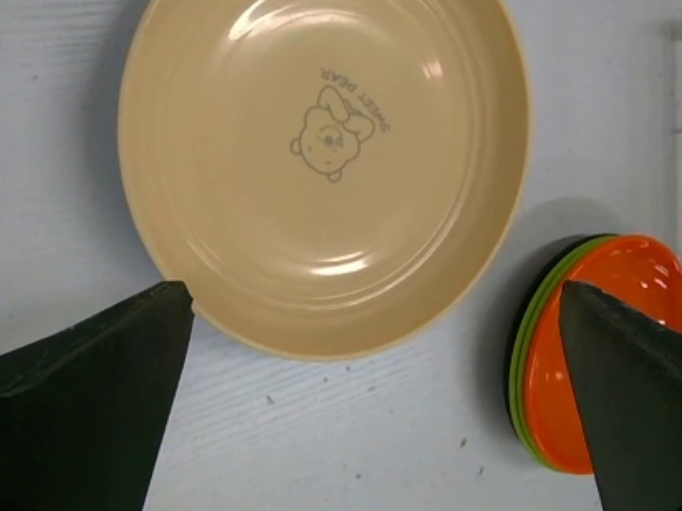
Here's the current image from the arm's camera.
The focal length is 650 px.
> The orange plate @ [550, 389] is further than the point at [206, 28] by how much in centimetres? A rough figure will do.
12 centimetres
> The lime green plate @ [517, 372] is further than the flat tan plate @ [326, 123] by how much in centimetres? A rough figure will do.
6 centimetres
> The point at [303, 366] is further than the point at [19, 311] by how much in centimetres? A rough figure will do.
6 centimetres
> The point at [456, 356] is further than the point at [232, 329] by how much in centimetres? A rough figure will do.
10 centimetres
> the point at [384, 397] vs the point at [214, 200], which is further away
The point at [384, 397]
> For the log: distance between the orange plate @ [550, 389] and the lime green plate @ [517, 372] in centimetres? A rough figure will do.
4 centimetres
